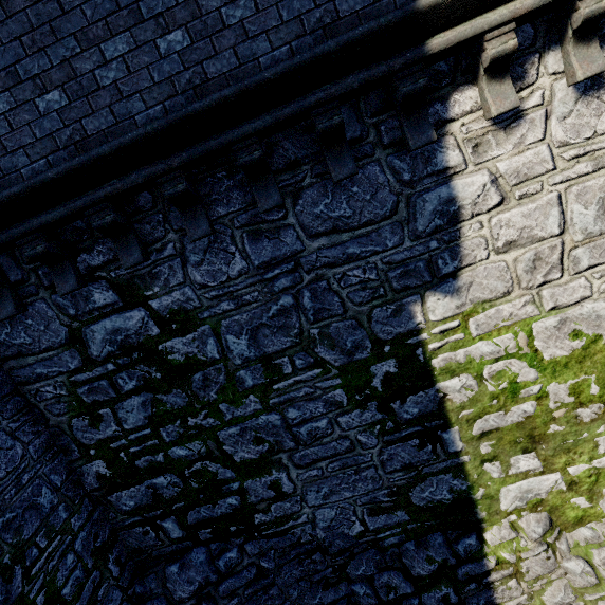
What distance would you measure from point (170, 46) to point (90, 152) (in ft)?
4.77

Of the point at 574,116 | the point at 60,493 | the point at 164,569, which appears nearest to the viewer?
the point at 574,116

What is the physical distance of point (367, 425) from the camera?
5448 mm

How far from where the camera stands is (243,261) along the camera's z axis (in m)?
4.64

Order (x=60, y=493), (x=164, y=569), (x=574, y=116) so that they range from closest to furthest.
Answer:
(x=574, y=116) → (x=60, y=493) → (x=164, y=569)

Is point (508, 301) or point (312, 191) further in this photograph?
point (508, 301)

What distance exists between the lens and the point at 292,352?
506cm

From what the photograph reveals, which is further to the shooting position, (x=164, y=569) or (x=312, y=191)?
(x=164, y=569)

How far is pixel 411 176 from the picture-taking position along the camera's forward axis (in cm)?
432

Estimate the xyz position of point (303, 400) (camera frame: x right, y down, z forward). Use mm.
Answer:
(3, 1497, 5302)

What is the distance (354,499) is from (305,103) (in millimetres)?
6021

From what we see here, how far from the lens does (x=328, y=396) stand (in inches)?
208

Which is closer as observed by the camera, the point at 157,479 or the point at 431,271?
the point at 431,271

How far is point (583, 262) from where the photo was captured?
4.69 metres

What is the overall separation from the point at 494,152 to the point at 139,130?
4.28 m

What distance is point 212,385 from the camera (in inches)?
205

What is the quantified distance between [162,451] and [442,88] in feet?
21.6

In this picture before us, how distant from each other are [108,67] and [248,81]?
59.7 inches

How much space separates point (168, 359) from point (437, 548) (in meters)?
5.53

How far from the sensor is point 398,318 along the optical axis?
4914mm

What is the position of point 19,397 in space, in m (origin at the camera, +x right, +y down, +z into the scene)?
(-4.35, 1.44, 5.19)

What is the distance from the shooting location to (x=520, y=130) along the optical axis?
417cm

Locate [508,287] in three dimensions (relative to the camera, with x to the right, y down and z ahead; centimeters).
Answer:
(287, -23, 478)
